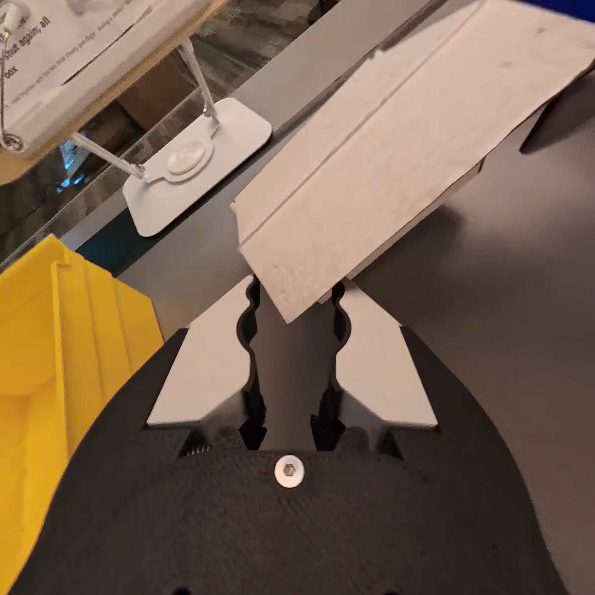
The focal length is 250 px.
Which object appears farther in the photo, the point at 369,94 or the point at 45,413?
the point at 45,413

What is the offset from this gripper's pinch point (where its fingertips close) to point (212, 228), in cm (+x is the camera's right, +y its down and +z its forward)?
(-10.0, -6.6, 14.0)

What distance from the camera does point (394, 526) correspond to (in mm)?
43

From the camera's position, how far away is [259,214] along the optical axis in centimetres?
14.0

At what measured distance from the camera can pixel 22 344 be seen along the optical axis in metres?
0.243

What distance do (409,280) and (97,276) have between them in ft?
0.860

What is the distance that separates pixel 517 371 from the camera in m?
0.150

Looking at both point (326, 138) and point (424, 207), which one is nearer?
point (424, 207)

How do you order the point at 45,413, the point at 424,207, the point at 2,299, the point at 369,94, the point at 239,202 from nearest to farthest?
1. the point at 424,207
2. the point at 369,94
3. the point at 239,202
4. the point at 2,299
5. the point at 45,413

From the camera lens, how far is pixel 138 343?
21.3 cm

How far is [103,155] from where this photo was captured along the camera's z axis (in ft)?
0.933

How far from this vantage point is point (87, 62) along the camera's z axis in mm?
197

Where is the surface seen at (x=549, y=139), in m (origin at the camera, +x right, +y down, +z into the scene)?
(0.113, -0.071, 0.112)

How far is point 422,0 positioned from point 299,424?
516 mm

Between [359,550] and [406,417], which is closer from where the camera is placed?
[359,550]

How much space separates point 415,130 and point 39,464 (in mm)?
407

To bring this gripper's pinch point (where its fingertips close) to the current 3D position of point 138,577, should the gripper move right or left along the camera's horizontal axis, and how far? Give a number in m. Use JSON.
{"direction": "left", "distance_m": 0.024}

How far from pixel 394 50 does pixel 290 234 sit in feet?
0.394

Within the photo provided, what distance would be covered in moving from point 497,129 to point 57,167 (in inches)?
151.09

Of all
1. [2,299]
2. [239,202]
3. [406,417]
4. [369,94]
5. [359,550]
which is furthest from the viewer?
[2,299]

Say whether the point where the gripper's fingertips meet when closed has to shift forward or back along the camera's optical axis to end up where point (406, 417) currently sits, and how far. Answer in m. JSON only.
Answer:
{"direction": "back", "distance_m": 0.089}

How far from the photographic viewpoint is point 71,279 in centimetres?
18.6

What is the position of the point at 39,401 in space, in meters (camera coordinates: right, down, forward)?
(-0.287, 0.116, 0.278)

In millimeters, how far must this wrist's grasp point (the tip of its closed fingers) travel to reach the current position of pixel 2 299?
254

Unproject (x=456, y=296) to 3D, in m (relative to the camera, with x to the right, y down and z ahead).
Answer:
(0.113, -0.001, 0.177)

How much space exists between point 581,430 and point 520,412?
25 mm

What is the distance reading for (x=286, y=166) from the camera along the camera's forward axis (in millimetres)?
150
